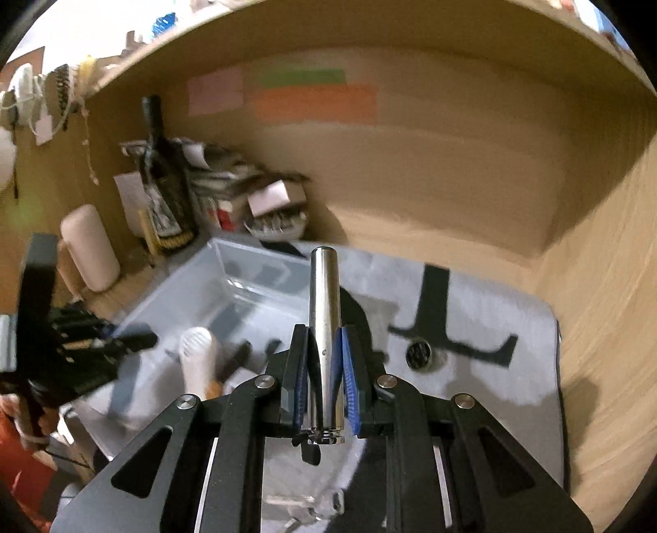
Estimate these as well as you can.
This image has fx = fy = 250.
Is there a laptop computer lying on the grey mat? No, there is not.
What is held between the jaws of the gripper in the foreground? A shiny metal cylinder.
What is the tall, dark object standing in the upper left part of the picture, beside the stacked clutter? It is a dark bottle with a narrow neck.
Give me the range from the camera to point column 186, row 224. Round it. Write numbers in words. fourteen inches
